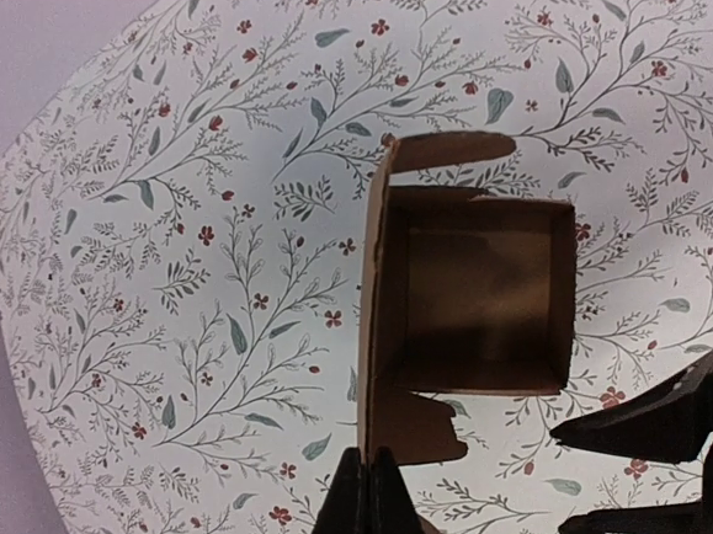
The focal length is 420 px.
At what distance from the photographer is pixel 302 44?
1.122ft

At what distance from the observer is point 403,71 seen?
314 millimetres

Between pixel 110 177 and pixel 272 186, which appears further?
pixel 110 177

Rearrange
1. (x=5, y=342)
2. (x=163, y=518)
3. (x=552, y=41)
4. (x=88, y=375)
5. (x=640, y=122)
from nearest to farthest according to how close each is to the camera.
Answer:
(x=640, y=122) → (x=552, y=41) → (x=163, y=518) → (x=88, y=375) → (x=5, y=342)

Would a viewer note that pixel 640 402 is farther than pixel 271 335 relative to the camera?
No

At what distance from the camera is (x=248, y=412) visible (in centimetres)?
32.7

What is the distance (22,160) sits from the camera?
457 mm

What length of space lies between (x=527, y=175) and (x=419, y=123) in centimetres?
9.1

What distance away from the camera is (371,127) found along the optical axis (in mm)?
318

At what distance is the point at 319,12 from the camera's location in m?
0.341

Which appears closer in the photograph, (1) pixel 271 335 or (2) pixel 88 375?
(1) pixel 271 335

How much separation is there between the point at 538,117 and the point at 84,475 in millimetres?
585

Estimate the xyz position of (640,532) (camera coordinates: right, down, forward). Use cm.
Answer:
(12.4, 11.9, 13.1)

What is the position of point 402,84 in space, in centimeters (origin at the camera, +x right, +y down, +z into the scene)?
(3.6, -14.6, 31.4)

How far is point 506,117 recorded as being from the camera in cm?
29.0

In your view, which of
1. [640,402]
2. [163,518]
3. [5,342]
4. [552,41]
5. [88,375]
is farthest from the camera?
[5,342]

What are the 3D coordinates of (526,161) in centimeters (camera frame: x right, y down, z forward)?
(12.4, -7.6, 28.4)

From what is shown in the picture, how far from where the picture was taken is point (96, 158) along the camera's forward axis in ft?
1.326

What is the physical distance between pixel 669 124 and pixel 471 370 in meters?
0.246

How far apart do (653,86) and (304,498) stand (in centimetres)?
43.8

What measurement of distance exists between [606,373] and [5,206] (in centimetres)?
73.4

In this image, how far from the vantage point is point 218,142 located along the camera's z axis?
0.356 metres

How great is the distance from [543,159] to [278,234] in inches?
8.33
